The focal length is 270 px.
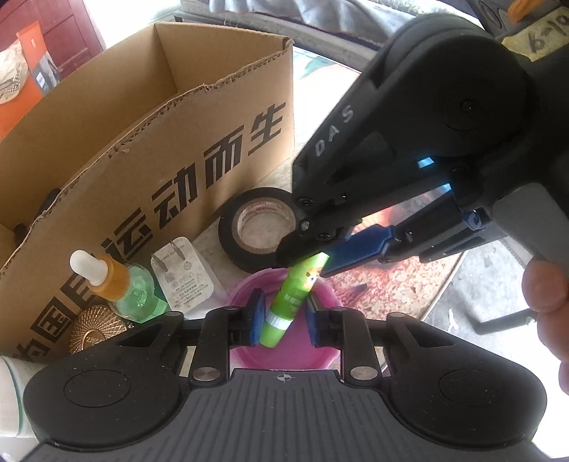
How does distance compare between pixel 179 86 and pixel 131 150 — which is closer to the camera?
pixel 131 150

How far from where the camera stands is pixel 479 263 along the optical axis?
25.13 inches

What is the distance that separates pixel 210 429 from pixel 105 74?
0.33 meters

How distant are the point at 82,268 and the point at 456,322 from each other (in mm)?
754

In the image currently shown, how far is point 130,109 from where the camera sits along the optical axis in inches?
10.14

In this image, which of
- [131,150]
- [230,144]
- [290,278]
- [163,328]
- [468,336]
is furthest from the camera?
[468,336]

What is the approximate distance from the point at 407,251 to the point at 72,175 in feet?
1.14

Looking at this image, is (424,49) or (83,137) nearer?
(424,49)

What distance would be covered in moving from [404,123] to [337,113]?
2.1cm

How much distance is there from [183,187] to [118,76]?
0.687 ft

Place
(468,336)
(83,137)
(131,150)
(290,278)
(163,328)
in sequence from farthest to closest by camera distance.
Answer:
(468,336) > (83,137) > (290,278) > (131,150) > (163,328)

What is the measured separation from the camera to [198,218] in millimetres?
180

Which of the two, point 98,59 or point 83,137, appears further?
point 83,137

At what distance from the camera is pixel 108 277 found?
0.332 ft

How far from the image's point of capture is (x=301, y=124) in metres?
0.25

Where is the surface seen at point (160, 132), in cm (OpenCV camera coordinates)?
(-6.0, -4.8, 11.0)

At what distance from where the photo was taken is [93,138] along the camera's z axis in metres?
0.24

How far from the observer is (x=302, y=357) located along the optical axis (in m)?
0.14

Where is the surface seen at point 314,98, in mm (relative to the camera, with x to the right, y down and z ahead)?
(31, -152, 270)

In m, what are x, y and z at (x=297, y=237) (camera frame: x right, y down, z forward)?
(0.005, 0.001, 0.122)

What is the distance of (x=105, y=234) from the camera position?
0.387ft

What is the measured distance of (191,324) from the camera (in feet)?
0.30

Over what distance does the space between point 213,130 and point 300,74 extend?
22.7cm
